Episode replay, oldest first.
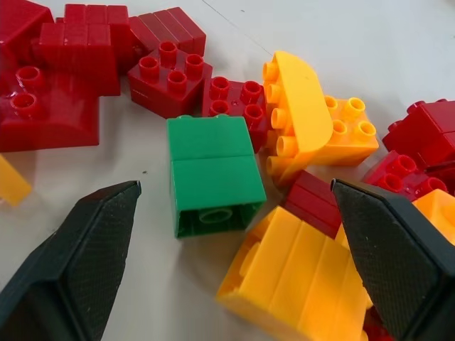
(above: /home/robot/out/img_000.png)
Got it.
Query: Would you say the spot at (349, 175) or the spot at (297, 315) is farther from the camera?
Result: the spot at (349, 175)
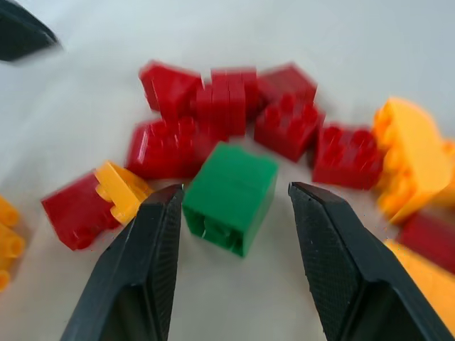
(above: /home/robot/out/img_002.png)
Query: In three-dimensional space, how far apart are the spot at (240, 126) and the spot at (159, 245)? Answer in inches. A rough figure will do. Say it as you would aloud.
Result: four inches
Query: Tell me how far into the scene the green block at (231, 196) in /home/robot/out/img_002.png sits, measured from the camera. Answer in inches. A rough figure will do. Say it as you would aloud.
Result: four inches
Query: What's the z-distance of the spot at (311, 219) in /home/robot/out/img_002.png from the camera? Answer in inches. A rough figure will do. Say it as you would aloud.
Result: three inches
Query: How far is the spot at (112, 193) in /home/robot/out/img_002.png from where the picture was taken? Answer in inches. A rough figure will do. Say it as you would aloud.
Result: five inches
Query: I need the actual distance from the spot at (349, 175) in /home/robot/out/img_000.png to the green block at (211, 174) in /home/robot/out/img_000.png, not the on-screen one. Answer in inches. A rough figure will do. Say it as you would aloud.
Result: three inches
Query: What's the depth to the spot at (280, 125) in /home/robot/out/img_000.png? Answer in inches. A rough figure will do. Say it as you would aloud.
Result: five inches
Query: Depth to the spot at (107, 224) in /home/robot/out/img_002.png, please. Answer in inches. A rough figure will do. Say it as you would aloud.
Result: five inches
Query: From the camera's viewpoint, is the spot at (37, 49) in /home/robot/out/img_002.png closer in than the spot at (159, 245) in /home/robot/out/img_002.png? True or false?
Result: false
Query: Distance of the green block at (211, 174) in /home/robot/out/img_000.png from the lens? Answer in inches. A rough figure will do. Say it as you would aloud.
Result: four inches
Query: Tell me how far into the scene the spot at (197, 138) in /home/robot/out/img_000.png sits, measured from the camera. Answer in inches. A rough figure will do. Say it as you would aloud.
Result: four inches
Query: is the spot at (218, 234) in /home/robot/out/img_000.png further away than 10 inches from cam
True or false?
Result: false
